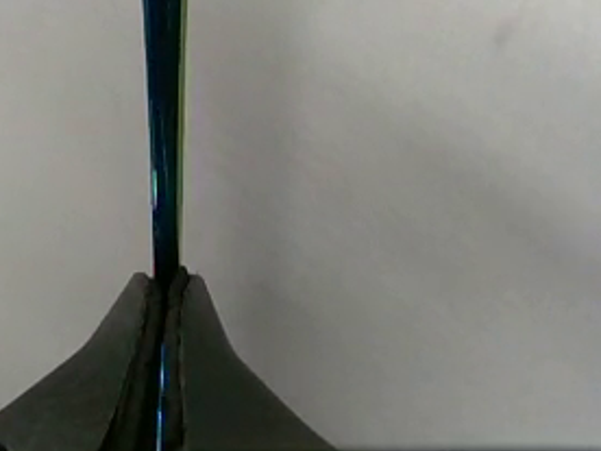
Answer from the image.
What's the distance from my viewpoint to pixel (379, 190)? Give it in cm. 22.0cm
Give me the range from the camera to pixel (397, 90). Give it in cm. 21.4cm
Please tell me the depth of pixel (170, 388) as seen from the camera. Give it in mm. 95mm
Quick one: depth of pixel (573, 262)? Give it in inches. 8.5in
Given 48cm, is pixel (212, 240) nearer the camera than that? yes
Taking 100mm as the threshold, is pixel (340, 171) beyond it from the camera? yes
